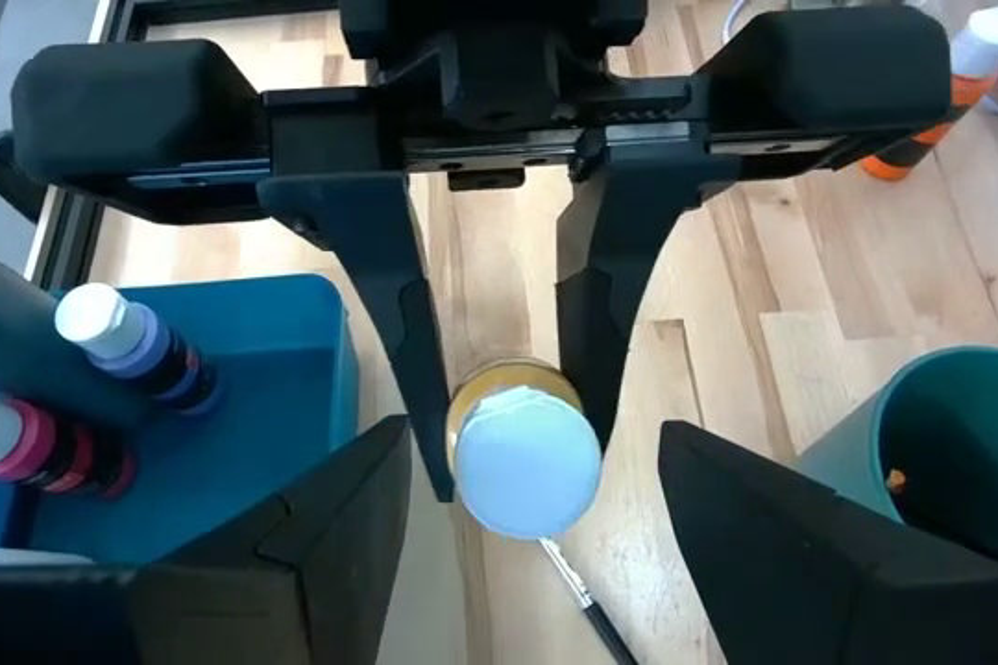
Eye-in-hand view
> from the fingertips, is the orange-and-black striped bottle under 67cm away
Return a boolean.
True
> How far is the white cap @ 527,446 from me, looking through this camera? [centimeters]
~10.7cm
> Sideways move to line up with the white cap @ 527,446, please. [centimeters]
Left by 0.2cm
